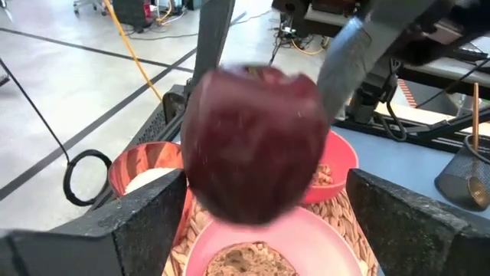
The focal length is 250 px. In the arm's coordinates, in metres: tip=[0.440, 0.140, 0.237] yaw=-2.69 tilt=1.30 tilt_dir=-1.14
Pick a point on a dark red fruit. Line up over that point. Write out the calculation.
Dark red fruit: at (256, 126)
Going straight down, the gripper lands at: (269, 183)
Error right in the picture ≈ -0.009 m
Error up in the picture ≈ -0.002 m
Picture right, in the arm's axes = (cos(yaw), sin(yaw)) = (cos(-2.69), sin(-2.69)) = (-0.900, -0.436)
Picture up, in the arm's axes = (-sin(yaw), cos(yaw)) = (0.436, -0.900)
Move = error right · picture right + error up · picture up = -0.009 · (-0.900, -0.436) + (-0.002) · (0.436, -0.900) = (0.007, 0.006) m
Target = tip + move = (0.440, 0.140) + (0.007, 0.006) = (0.447, 0.146) m
Length of the move = √(0.007² + 0.006²) = 0.009 m
Lined up before moving (within 0.02 m)? 0.009 < 0.02, so yes
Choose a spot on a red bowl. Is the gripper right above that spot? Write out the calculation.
Red bowl: at (339, 157)
Going straight down, the gripper lands at: (269, 183)
Error right in the picture ≈ 0.147 m
Error up in the picture ≈ 0.224 m
Picture right, in the arm's axes = (cos(yaw), sin(yaw)) = (cos(-2.69), sin(-2.69)) = (-0.900, -0.436)
Picture up, in the arm's axes = (-sin(yaw), cos(yaw)) = (0.436, -0.900)
Move = error right · picture right + error up · picture up = 0.147 · (-0.900, -0.436) + 0.224 · (0.436, -0.900) = (-0.035, -0.266) m
Target = tip + move = (0.440, 0.140) + (-0.035, -0.266) = (0.405, -0.126) m
Length of the move = √((-0.035)² + (-0.266)²) = 0.268 m
Lined up (within 0.02 m)? 0.268 ≥ 0.02, so no
